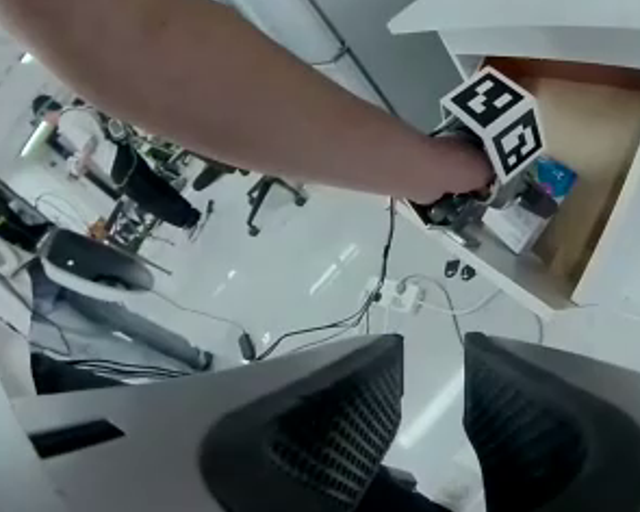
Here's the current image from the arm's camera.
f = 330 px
camera depth of the box at x=552, y=178	369 millimeters.
foreground pick, the spot at pixel x=526, y=257 vs the spot at pixel x=634, y=326	The spot at pixel x=526, y=257.
camera-to-drawer at x=608, y=135 distance	302 millimeters.
greater camera distance (the spot at pixel x=402, y=139, the spot at pixel x=224, y=315)	The spot at pixel x=224, y=315.
camera range to the spot at pixel x=534, y=213	327 millimeters.
